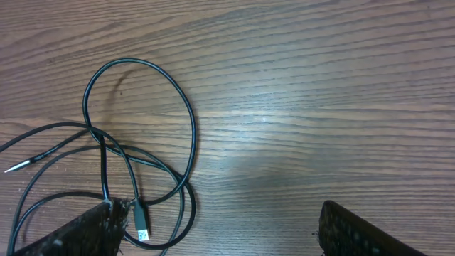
**Work out how much the end effector should move sideways and vertically to point at the plug near column 142, row 227. A rough figure will do.**
Left: 96 millimetres, then down: 143 millimetres.

**How far must I push the gripper forward so the fingertips line up with the plug near column 142, row 227? A rough figure will do.**
119 millimetres.

